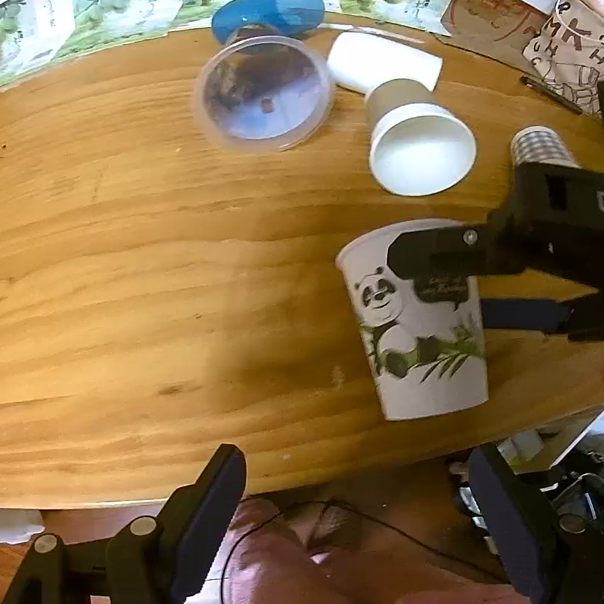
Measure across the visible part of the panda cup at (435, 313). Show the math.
Physical size ≈ 5.8 cm
Endpoints: (361, 335), (478, 302)
Size in the image = √((478 − 361)² + (335 − 302)²) = 122 px
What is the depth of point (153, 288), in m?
0.19
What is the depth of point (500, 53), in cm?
39.0
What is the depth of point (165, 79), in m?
0.23
